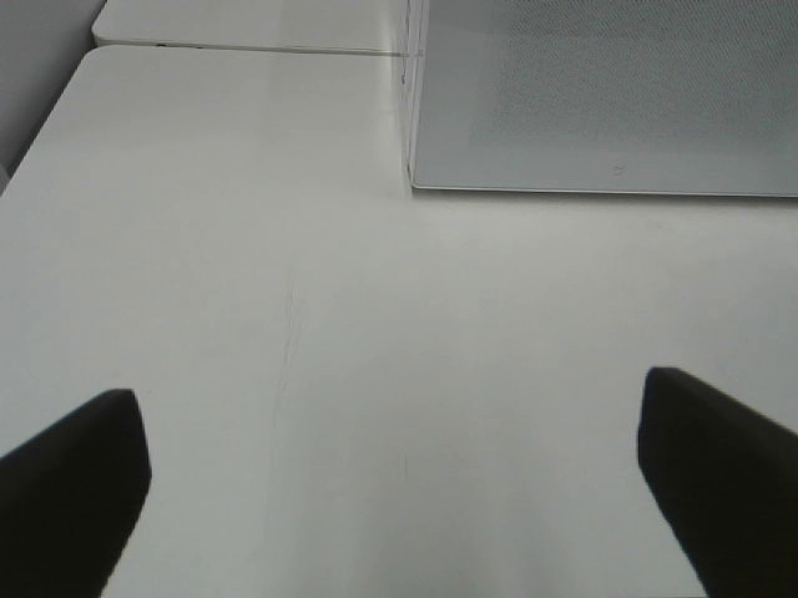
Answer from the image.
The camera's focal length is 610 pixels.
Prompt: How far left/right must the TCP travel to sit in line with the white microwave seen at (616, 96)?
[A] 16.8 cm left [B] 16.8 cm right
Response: B

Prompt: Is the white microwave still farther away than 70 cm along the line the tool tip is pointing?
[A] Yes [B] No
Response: B

